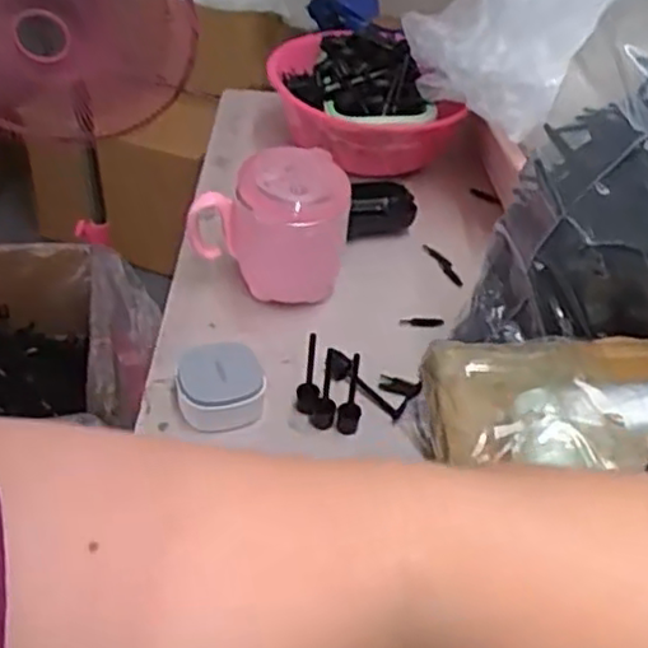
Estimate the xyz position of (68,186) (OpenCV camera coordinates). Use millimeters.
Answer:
(-503, -271, 1636)

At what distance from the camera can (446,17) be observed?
713 mm

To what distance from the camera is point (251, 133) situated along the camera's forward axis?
850mm

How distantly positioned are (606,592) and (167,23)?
926mm

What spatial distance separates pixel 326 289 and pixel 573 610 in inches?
17.61

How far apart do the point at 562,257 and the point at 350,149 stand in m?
0.322

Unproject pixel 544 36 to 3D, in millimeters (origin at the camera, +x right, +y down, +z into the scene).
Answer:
(161, -211, 599)

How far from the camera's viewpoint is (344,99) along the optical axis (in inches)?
27.65

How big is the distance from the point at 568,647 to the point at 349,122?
570 millimetres

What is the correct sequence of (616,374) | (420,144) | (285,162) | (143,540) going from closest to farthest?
(143,540), (616,374), (285,162), (420,144)

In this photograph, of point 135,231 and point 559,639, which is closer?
point 559,639

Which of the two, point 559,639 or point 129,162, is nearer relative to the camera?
point 559,639

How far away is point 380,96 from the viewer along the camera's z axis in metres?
0.714

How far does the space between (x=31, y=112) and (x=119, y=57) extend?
0.425 feet

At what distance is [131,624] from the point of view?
161 millimetres

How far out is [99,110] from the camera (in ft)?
3.733

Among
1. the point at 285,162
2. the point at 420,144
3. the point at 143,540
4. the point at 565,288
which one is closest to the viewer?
the point at 143,540

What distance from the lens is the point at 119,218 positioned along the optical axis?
164.7 centimetres

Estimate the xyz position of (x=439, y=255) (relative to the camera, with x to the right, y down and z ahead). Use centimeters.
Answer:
(9.4, -5.6, 67.0)

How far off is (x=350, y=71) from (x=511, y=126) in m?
0.165

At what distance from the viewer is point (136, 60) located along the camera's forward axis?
3.374 feet

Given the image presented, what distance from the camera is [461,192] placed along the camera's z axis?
30.05 inches

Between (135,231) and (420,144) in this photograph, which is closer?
(420,144)
